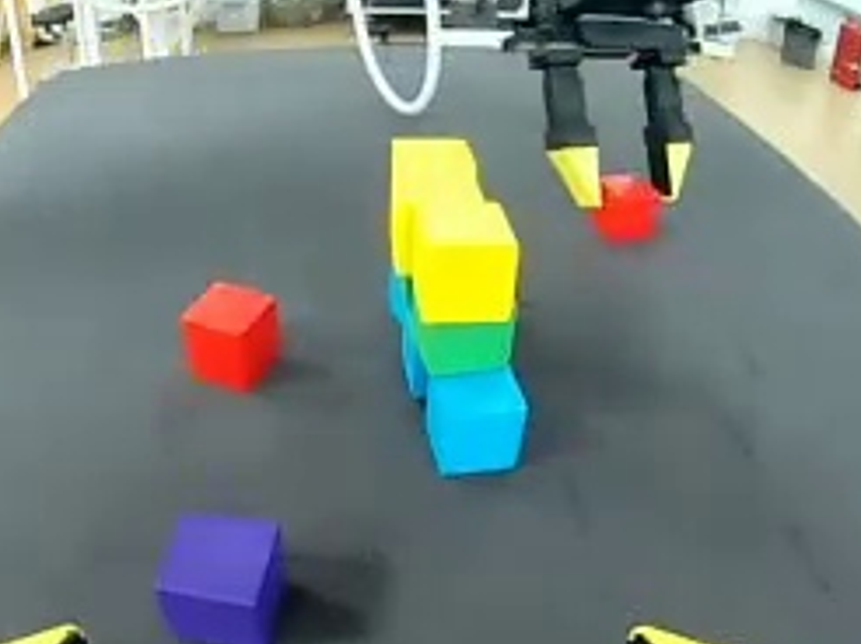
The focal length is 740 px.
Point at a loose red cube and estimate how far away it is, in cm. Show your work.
Position in the image: (229, 334)
Edges: (231, 285), (231, 390)
Size in the image = 390 − 285 = 105 px
Actual size ≈ 4.4 cm
Depth = focal length × actual size / size in the image = 740 × 4.4 / 105 = 31.0 cm
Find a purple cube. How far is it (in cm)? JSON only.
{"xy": [225, 575], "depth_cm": 20.0}
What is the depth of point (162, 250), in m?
0.40
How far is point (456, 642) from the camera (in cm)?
21.7
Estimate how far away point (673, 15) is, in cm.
39.5
